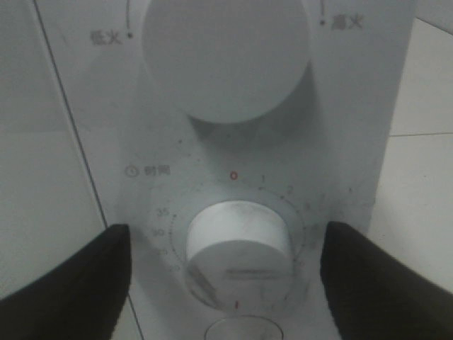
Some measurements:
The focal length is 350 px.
- claw alignment to the dial near column 225, row 60: left 0.00 meters and up 0.06 meters
- viewer distance to the dial near column 225, row 60: 0.08 meters
